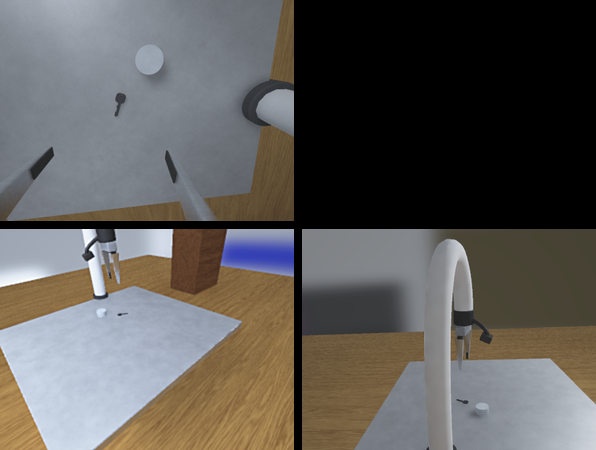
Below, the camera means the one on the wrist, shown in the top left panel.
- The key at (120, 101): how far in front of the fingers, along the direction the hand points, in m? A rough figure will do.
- 0.16 meters
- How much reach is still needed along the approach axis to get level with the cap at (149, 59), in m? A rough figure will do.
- 0.14 meters
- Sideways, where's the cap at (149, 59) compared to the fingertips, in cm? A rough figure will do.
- 5 centimeters to the right
